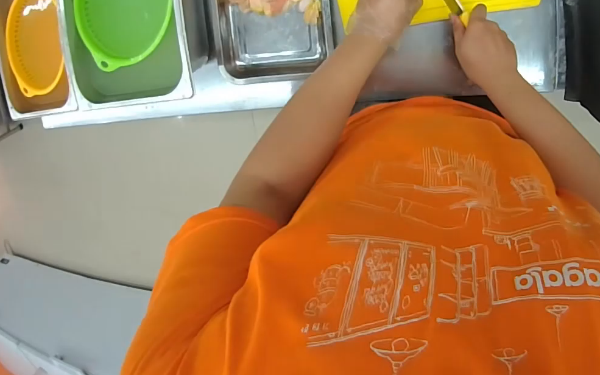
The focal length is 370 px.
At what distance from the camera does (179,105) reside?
72.6 centimetres

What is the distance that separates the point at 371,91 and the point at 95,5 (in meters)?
0.53

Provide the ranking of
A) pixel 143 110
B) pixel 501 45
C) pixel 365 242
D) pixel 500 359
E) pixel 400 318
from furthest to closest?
1. pixel 143 110
2. pixel 501 45
3. pixel 365 242
4. pixel 400 318
5. pixel 500 359

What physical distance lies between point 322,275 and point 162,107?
61.9 cm

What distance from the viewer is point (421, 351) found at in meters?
0.18

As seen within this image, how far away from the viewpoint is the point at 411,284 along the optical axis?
0.22 m

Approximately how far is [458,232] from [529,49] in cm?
48.2

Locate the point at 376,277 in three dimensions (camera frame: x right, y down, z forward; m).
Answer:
(0.045, 0.056, 0.222)

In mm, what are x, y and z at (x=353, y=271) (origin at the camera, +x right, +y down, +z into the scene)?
(32, 53, 228)

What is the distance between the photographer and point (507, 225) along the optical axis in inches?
9.69

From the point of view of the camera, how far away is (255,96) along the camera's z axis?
0.68m

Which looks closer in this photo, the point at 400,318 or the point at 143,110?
the point at 400,318

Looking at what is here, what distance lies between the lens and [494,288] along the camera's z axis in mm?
206

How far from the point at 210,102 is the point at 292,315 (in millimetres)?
570

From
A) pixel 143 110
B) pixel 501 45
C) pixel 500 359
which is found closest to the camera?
pixel 500 359

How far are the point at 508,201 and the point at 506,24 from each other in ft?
1.37

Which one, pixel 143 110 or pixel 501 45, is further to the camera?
pixel 143 110

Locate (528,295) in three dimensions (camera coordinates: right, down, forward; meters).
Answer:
(0.133, 0.071, 0.189)

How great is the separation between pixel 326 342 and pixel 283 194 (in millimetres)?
239

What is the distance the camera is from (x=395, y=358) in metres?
0.19

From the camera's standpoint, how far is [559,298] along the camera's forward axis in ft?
0.58

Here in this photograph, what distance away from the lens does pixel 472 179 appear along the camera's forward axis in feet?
0.99
